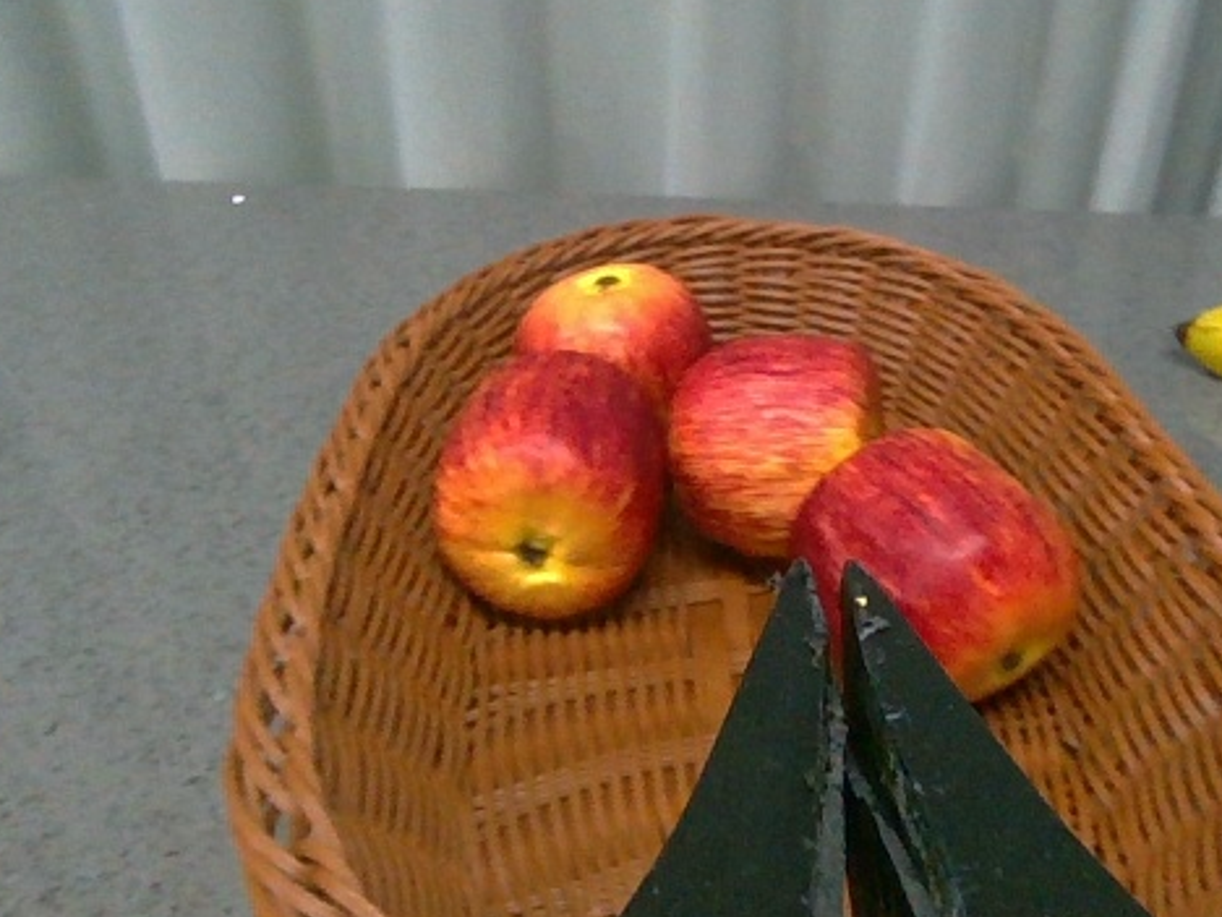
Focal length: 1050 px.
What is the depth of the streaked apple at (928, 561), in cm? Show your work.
Physical span ≈ 6.9 cm
Edge pixels: (826, 475), (1042, 656)
Apparent span = √((1042 - 826)² + (656 - 475)²) = 282 px
Depth = focal length × physical span / apparent span = 1050 × 6.9 / 282 = 25.7 cm
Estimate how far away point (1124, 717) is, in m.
0.262
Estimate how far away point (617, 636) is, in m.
0.305
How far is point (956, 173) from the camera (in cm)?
64.4
